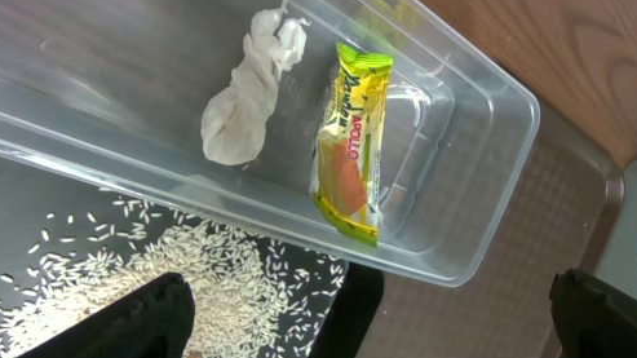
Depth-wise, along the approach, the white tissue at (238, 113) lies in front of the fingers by 15.9cm.
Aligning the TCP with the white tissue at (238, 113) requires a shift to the left.
